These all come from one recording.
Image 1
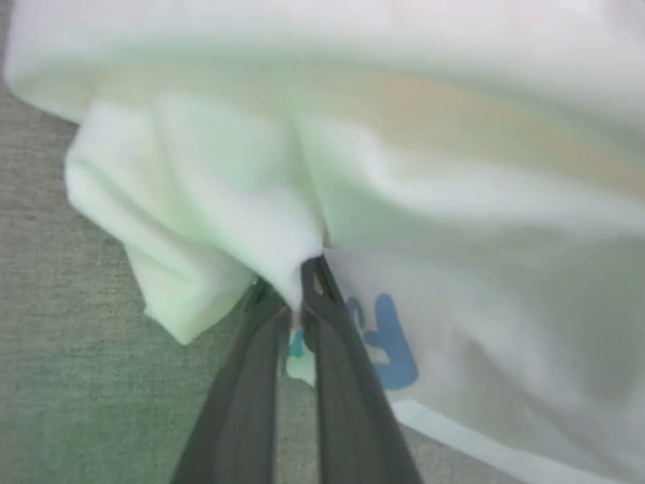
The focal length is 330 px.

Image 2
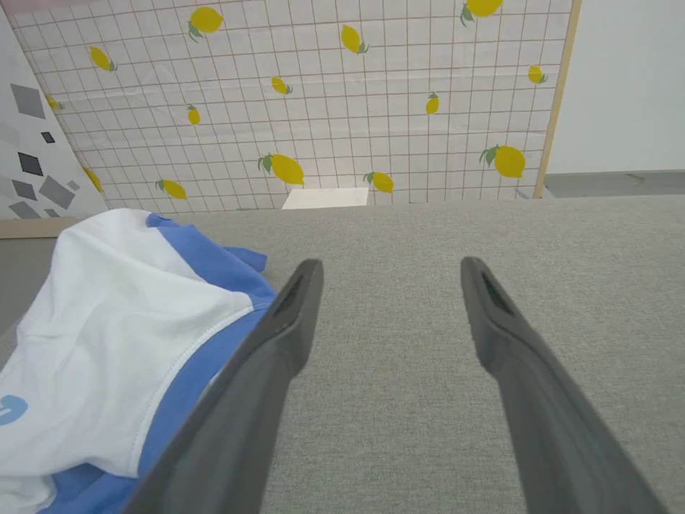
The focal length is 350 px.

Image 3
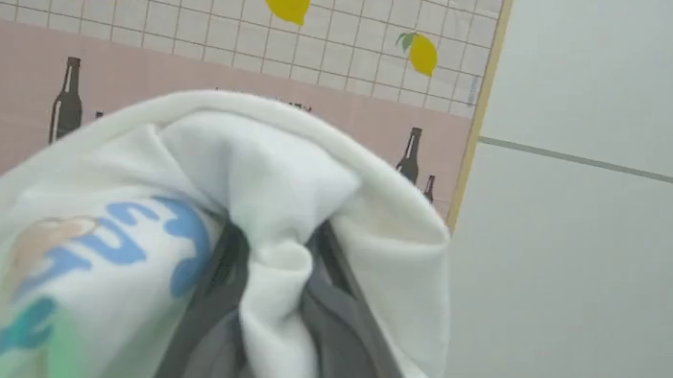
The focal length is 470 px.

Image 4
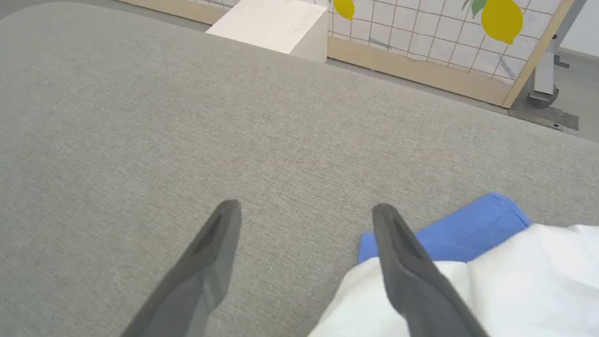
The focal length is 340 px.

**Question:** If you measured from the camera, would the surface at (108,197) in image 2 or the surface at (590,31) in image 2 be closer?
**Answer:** the surface at (590,31) in image 2

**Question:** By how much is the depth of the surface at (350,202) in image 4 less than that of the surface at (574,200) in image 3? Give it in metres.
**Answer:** 0.990 m

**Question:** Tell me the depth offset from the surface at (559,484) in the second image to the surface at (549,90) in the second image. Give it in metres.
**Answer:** 0.698 m

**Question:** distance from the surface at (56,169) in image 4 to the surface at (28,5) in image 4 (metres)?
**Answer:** 1.446 m

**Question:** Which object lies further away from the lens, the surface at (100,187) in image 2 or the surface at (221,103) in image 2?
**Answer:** the surface at (100,187) in image 2

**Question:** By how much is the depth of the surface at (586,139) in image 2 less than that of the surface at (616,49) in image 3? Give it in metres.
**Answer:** 0.233 m

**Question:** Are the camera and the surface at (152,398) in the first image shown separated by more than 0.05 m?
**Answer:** yes

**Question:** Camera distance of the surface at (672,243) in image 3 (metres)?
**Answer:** 1.338 m

